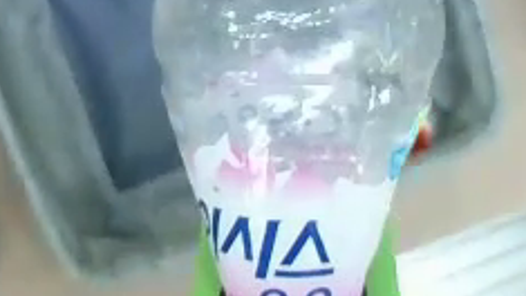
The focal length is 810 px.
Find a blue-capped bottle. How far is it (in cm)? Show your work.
Position in the image: (296, 5)
Edges: (157, 45), (442, 45)
Size in pixels = 442 − 157 = 285 px
Real size ≈ 4.1 cm
Depth = focal length × real size ÷ size in pixels = 810 × 4.1 ÷ 285 = 11.7 cm
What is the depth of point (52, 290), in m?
0.54
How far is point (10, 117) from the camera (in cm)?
43.6
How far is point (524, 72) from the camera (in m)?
0.56
